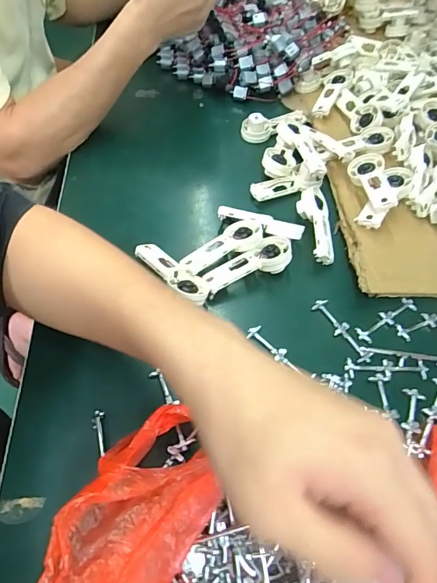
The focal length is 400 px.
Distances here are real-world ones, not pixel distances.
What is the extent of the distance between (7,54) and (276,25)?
382 mm

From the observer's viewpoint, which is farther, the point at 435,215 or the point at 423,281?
the point at 435,215

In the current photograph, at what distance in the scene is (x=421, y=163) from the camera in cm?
47.5

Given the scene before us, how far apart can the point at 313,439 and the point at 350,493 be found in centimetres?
2.3

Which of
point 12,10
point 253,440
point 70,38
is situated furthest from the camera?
point 70,38

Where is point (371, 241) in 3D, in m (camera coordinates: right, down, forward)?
(0.163, -0.053, 0.427)

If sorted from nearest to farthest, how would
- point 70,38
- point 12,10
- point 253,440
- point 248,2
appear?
1. point 253,440
2. point 12,10
3. point 248,2
4. point 70,38

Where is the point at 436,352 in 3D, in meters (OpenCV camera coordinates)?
(0.199, 0.055, 0.368)

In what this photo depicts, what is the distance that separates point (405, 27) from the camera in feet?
2.210

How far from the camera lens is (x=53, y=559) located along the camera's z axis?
0.210 m

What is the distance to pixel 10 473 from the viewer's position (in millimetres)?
296

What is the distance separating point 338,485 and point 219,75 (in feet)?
1.934

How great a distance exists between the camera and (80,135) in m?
0.504

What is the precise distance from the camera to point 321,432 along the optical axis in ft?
0.554

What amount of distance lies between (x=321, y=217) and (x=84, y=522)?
347 millimetres

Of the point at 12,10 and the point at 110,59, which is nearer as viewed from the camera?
the point at 110,59

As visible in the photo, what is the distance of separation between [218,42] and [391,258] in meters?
0.412

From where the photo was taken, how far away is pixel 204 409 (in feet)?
0.608

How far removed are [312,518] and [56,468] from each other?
0.704 ft

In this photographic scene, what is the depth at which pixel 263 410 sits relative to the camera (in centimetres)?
17.7

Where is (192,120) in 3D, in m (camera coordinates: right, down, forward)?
(-0.039, -0.256, 0.605)

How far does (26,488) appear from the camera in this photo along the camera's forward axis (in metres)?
0.290

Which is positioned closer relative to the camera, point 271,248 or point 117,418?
point 117,418
